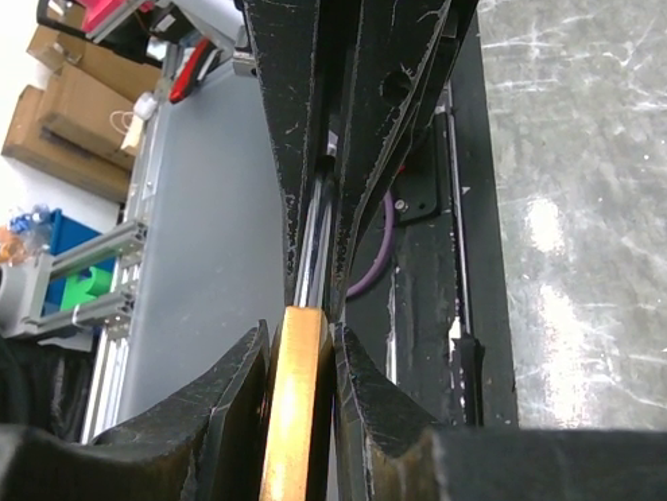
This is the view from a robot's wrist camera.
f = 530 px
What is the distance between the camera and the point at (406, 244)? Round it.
Around 51 centimeters.

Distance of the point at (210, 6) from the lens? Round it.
It's about 43 centimeters away.

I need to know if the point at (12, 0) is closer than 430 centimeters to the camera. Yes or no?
Yes.

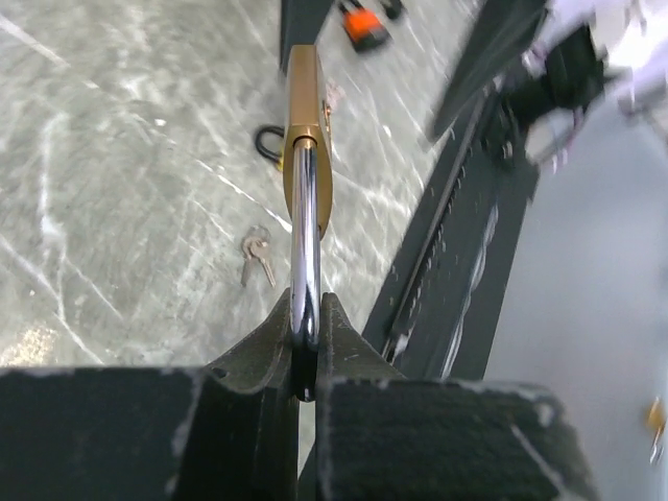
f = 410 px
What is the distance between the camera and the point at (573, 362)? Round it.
Around 53 centimeters.

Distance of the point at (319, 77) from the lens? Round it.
It's about 14 centimeters away.

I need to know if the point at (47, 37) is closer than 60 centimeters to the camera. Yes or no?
Yes.

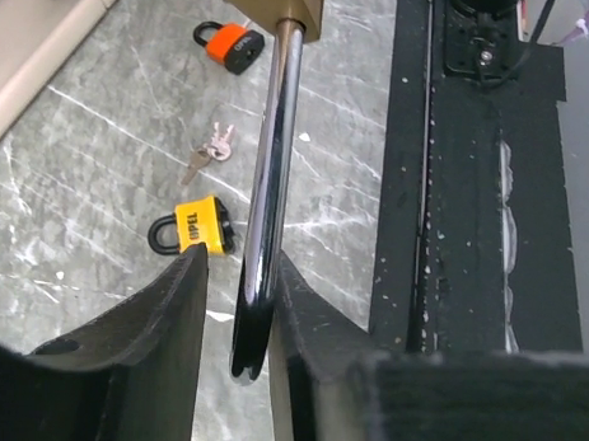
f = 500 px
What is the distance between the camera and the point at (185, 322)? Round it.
Around 11 centimeters.

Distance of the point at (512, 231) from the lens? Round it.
It's about 42 centimeters away.

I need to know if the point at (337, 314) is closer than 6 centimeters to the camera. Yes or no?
No.

